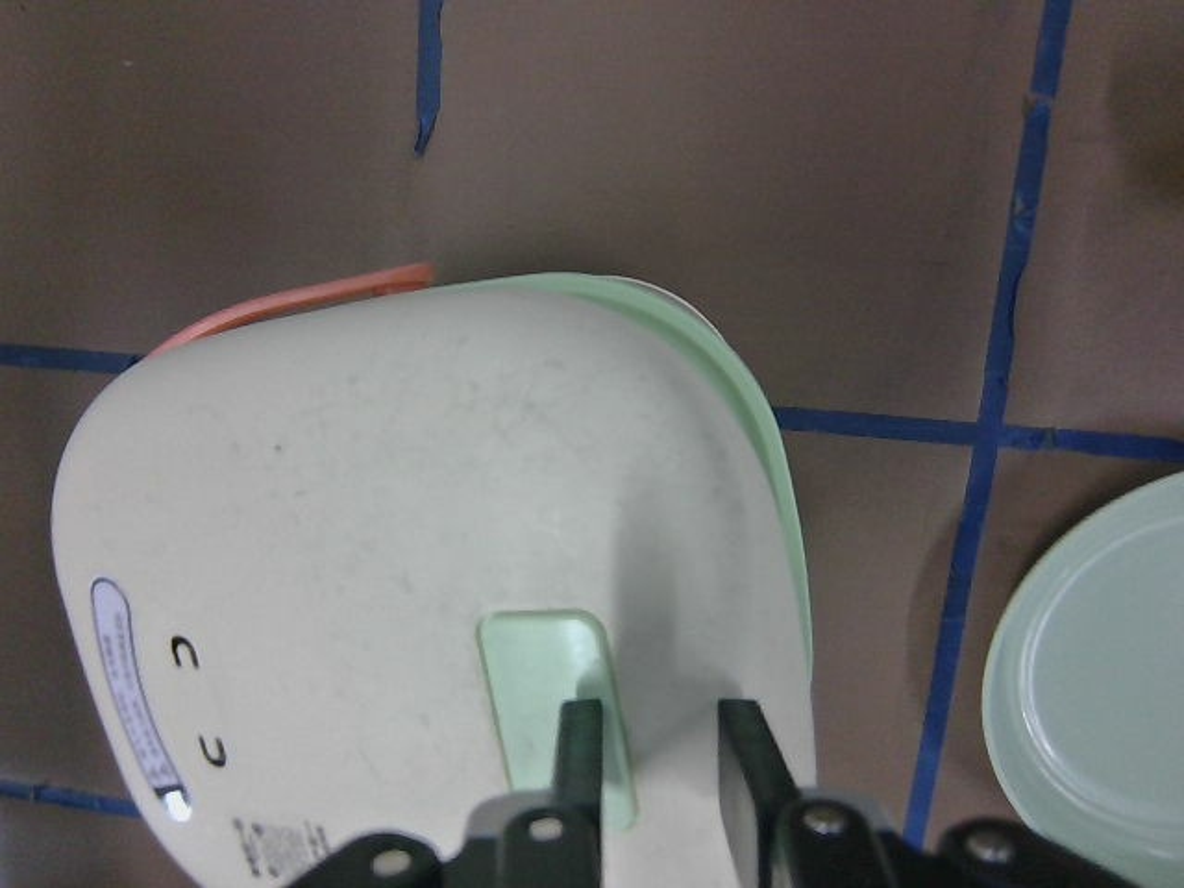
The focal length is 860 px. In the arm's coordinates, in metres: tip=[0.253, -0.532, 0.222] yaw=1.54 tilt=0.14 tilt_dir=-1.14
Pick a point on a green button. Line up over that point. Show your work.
Green button: pixel (535, 685)
Where the gripper would land: (664, 724)
Gap right in the image ~ -0.028 m
Gap up in the image ~ 0.005 m
Image right, in the arm's axes = (cos(yaw), sin(yaw)) = (cos(1.54), sin(1.54)) = (0.031, 1.000)
Image up, in the arm's axes = (-sin(yaw), cos(yaw)) = (-1.000, 0.031)
Move = gap right * image right + gap up * image up = -0.028 * (0.031, 1.000) + 0.005 * (-1.000, 0.031) = (-0.006, -0.028) m
Target = tip + move = (0.253, -0.532) + (-0.006, -0.028) = (0.247, -0.560) m
Distance to move = sqrt((-0.006)**2 + (-0.028)**2) = 0.029 m
Lined up to begin with (within 0.02 m)? 0.029 >= 0.02, so no
